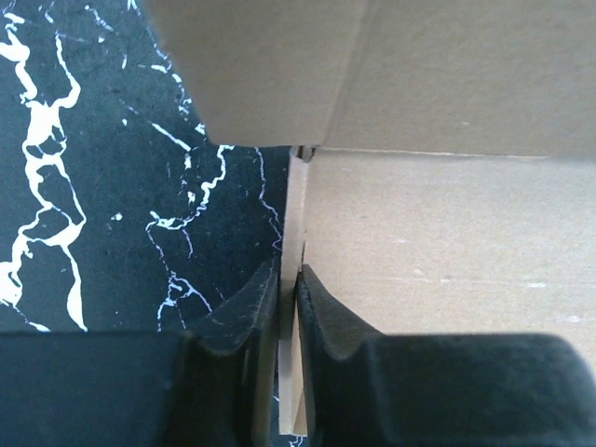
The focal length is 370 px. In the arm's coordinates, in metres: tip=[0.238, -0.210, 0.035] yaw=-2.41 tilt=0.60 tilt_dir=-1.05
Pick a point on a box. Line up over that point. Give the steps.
Box: pixel (441, 197)
Where the gripper would land: (286, 272)
Gap right in the picture ≈ 0.065 m
Gap up in the picture ≈ 0.029 m
Picture right, in the arm's axes = (cos(yaw), sin(yaw)) = (cos(-2.41), sin(-2.41)) = (-0.744, -0.668)
Picture up, in the arm's axes = (-sin(yaw), cos(yaw)) = (0.668, -0.744)
Move = gap right × picture right + gap up × picture up = 0.065 × (-0.744, -0.668) + 0.029 × (0.668, -0.744) = (-0.029, -0.065) m
Goal = tip + move = (0.238, -0.210) + (-0.029, -0.065) = (0.209, -0.275) m
Distance to move = √((-0.029)² + (-0.065)²) = 0.071 m
Already lined up (within 0.02 m)? 0.071 ≥ 0.02, so no
